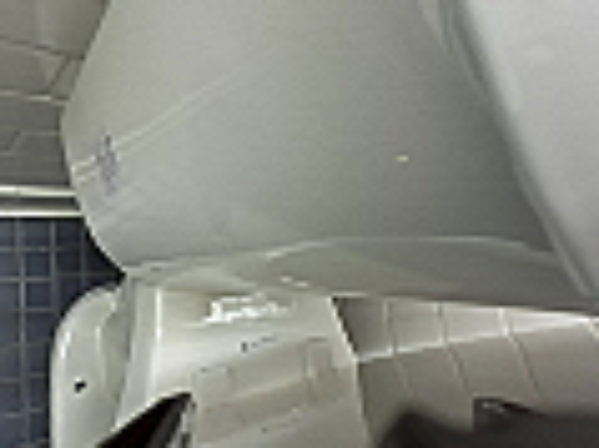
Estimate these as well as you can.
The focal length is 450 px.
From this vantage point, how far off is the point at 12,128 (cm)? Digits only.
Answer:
45.0
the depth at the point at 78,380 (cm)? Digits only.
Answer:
67.3
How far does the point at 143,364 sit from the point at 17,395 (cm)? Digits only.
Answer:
40.5
